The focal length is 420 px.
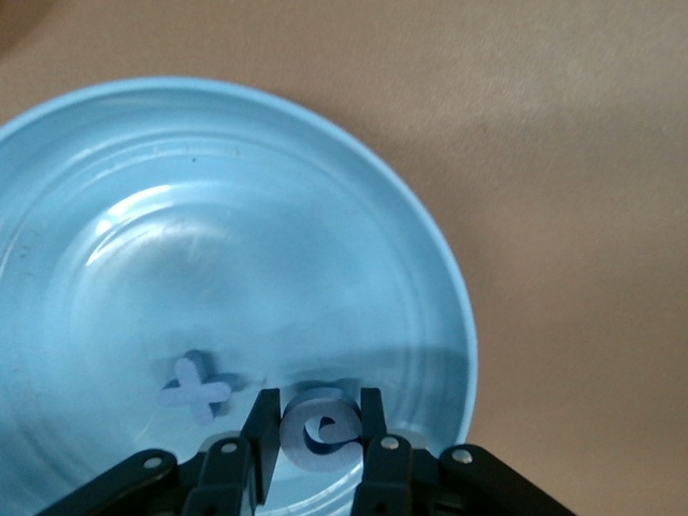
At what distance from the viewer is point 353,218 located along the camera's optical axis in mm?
151

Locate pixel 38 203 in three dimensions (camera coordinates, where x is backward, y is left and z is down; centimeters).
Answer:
(-14.8, 11.0, -2.0)

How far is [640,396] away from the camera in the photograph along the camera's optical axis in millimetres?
174

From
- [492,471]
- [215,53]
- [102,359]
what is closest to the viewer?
[492,471]

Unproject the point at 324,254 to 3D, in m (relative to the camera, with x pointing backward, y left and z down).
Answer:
(-0.156, 0.008, -0.002)

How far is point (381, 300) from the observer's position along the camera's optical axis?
158 millimetres

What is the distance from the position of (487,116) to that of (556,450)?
144mm

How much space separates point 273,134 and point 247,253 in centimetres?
4.5

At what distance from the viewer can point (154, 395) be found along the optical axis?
171mm

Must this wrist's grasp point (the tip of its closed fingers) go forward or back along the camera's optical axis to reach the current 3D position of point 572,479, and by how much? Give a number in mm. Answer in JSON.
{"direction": "forward", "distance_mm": 19}

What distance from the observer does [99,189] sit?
150 millimetres

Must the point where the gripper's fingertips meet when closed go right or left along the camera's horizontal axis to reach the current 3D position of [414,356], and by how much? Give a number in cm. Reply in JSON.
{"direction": "right", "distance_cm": 3.7}

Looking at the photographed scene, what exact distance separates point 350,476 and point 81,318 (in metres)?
0.126

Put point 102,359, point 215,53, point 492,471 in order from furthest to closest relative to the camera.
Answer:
point 102,359
point 215,53
point 492,471

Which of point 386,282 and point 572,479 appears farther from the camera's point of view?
point 572,479

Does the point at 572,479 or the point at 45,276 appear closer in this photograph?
the point at 45,276

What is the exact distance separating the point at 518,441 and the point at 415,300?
0.277 ft

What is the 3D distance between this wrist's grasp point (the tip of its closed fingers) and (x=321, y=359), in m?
0.020

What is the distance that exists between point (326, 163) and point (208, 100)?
0.138ft

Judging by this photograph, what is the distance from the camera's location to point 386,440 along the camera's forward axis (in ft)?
0.381

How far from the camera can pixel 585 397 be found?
0.573 ft

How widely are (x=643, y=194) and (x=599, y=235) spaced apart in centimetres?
2.2

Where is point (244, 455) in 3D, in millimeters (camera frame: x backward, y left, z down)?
(-112, 28, 53)

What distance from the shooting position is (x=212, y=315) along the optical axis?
163 mm

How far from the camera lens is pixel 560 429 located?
0.583ft

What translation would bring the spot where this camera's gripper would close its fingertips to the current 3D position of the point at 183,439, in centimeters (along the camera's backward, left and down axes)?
(-1.1, 5.8, 1.6)

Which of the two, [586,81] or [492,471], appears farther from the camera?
[586,81]
